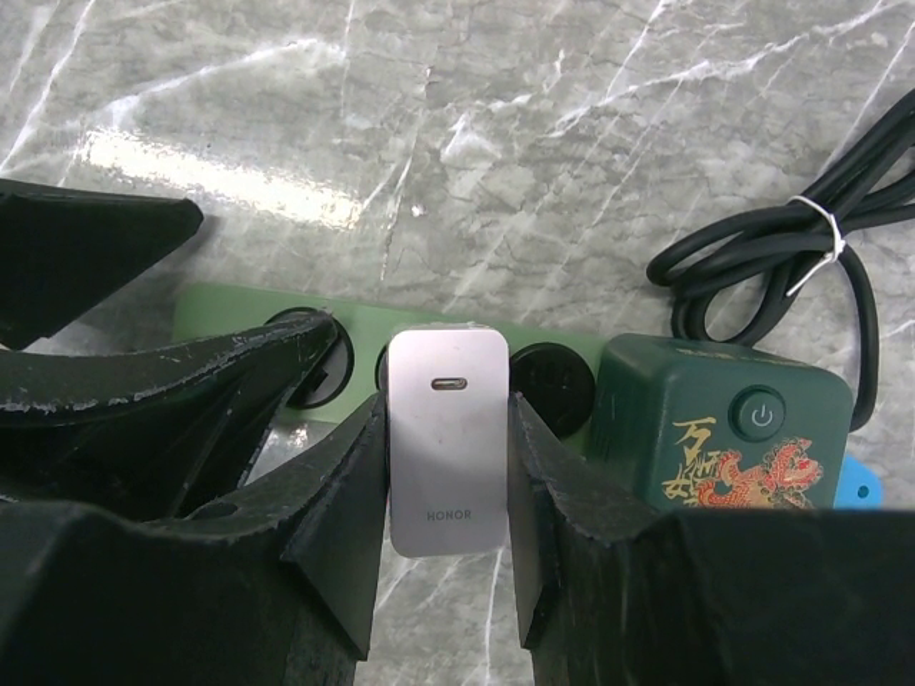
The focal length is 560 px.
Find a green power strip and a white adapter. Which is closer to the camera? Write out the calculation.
Green power strip: pixel (210, 307), depth ≈ 19.8 cm
White adapter: pixel (446, 370), depth ≈ 12.8 cm
Comparison: 12.8 < 19.8
Closer: white adapter
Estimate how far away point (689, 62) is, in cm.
24.8
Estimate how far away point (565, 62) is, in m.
0.241
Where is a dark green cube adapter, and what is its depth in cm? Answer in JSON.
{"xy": [709, 425], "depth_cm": 14.7}
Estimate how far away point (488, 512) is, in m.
0.130
